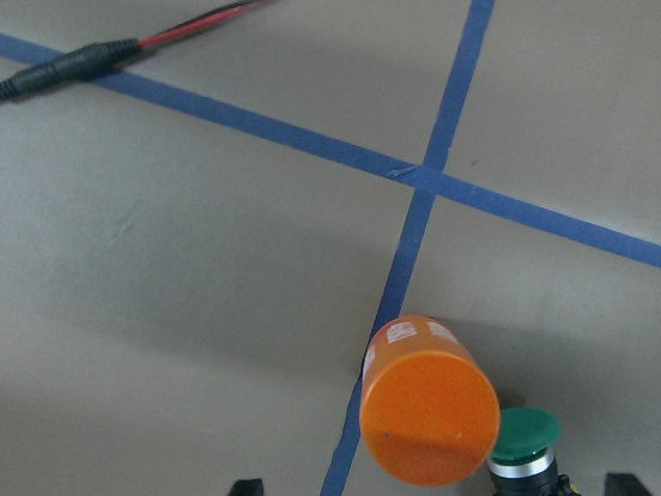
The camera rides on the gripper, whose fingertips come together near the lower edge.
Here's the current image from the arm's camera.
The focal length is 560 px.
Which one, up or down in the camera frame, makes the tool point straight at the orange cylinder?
Up.
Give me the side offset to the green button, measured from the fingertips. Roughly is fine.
0.05 metres to the right.
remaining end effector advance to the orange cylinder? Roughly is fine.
0.02 metres.
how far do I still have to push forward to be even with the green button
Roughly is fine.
0.07 metres.
